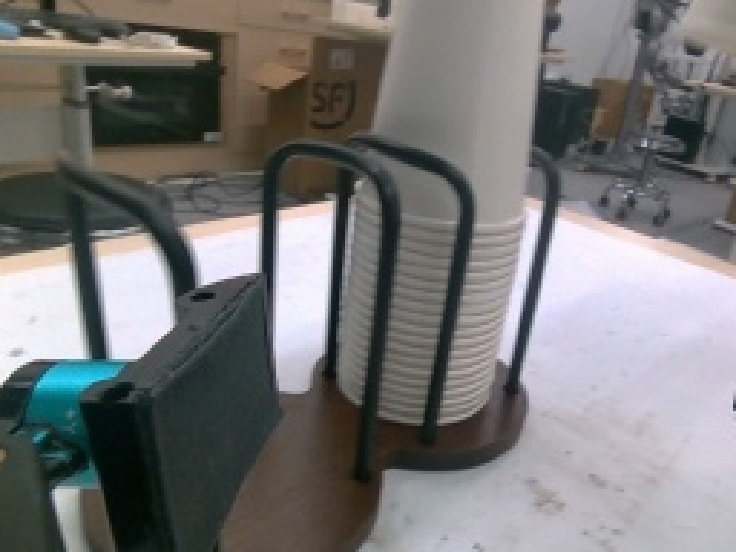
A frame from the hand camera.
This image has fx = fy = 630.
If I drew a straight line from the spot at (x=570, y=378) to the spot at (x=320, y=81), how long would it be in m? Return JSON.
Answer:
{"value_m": 2.49}
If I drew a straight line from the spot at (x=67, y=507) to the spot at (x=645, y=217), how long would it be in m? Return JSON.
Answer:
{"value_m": 3.48}
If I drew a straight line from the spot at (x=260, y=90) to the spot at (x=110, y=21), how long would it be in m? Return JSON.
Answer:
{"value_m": 1.33}
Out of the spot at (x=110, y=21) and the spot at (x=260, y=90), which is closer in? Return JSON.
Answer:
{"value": "spot at (x=110, y=21)"}
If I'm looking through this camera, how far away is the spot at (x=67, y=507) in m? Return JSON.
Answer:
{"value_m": 0.23}
